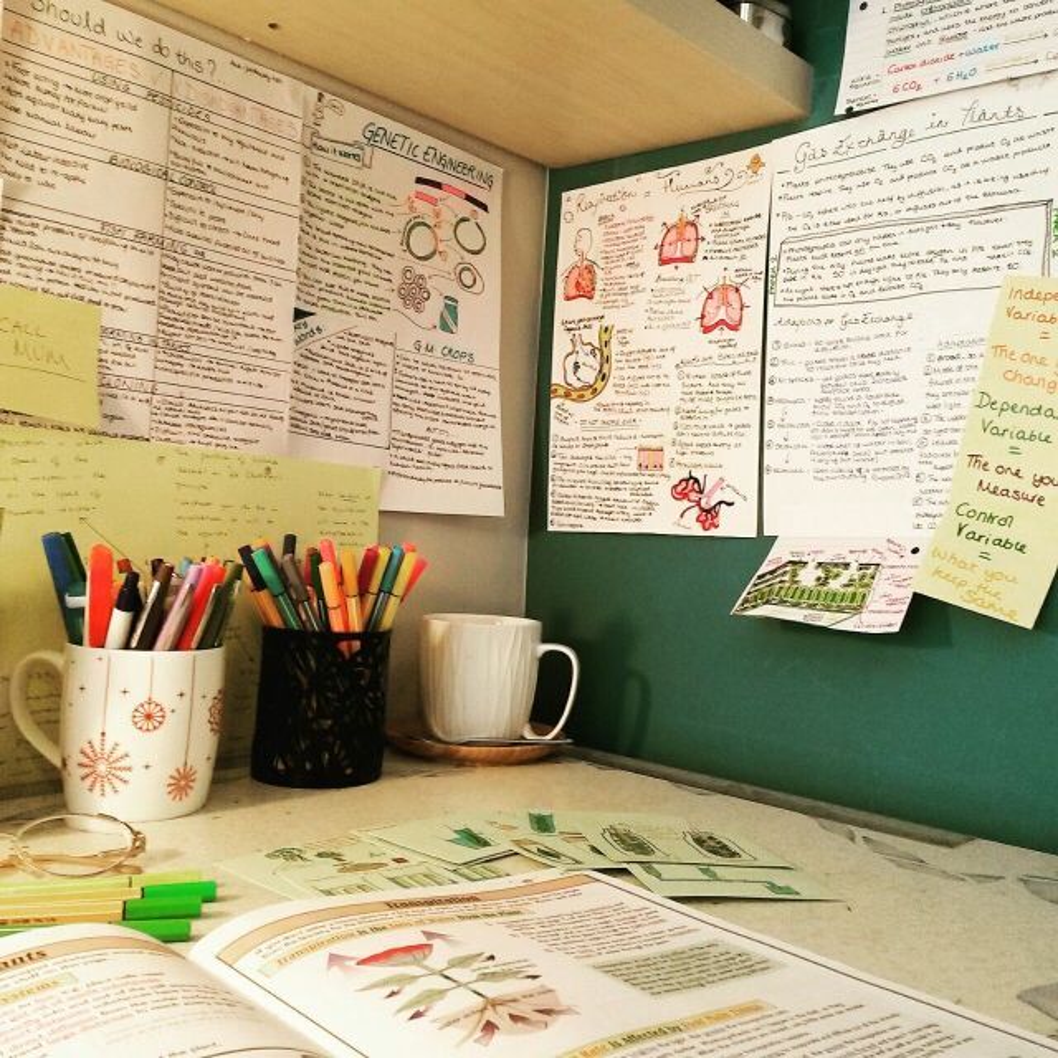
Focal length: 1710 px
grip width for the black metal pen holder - 8.0 centimetres
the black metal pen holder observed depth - 106.0 centimetres
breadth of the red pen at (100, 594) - 1.4 centimetres
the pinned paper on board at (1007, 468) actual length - 20.8 centimetres
